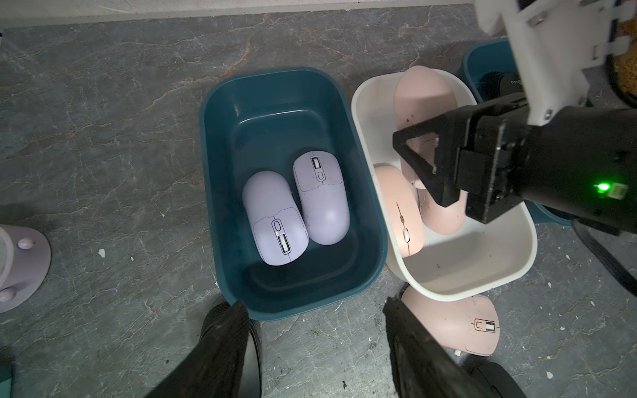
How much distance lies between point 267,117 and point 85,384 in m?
0.335

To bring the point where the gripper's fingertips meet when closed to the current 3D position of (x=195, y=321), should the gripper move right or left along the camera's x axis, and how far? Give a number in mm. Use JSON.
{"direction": "left", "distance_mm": 134}

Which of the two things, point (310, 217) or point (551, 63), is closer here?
point (551, 63)

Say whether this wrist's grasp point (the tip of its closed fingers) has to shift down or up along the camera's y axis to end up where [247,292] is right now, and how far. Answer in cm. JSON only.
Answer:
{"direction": "down", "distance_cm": 4.9}

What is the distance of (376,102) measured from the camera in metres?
0.304

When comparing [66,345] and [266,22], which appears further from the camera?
[266,22]

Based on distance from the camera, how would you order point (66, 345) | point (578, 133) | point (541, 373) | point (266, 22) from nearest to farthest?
point (578, 133) < point (66, 345) < point (541, 373) < point (266, 22)

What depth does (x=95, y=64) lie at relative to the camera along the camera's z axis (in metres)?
0.323

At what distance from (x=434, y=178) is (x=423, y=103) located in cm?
6.6

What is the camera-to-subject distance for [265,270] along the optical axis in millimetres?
261

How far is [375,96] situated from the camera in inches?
11.60

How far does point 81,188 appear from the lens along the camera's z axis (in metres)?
0.274

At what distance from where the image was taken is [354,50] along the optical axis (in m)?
0.371

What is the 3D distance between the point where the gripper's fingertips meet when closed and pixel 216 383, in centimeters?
4.1

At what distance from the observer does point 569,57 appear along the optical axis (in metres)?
0.120

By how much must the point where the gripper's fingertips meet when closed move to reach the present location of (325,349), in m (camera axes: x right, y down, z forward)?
(0.008, 0.116, 0.153)

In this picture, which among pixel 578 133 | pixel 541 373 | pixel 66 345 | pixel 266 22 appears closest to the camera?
pixel 578 133

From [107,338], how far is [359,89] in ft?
1.237

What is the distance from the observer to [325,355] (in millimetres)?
247

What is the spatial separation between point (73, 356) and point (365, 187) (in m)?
0.343

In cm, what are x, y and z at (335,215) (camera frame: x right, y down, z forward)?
(2.0, 2.7, 25.6)

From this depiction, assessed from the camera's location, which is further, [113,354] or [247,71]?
[247,71]

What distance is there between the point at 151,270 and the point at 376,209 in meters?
0.261

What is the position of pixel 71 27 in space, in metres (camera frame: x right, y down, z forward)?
(-0.376, -0.232, 0.338)

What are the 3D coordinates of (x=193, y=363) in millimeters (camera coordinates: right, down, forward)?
(-36, 47, 64)

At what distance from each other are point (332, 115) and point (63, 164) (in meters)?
0.346

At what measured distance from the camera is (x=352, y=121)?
0.827 ft
